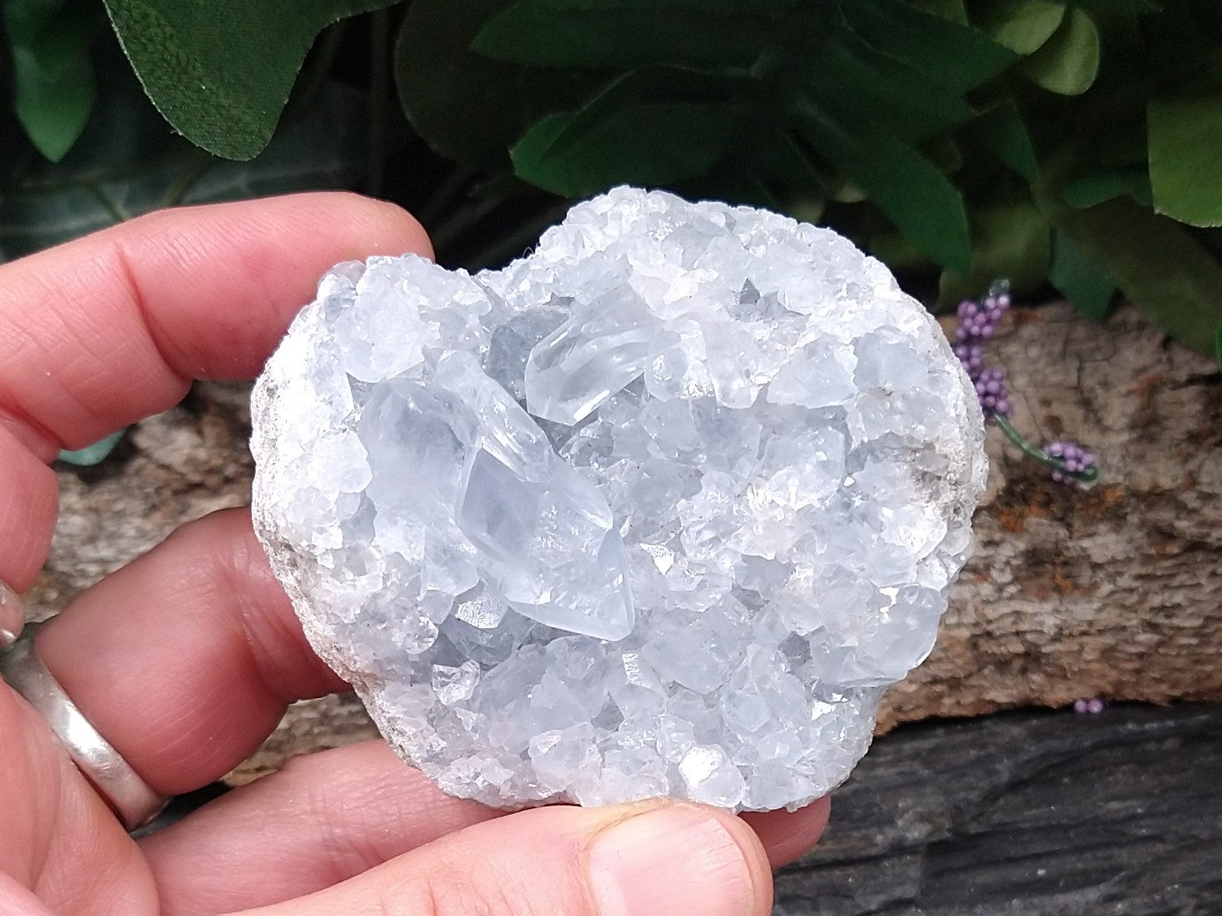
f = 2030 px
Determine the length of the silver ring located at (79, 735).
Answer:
2.4 cm
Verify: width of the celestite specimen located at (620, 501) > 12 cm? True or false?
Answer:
false
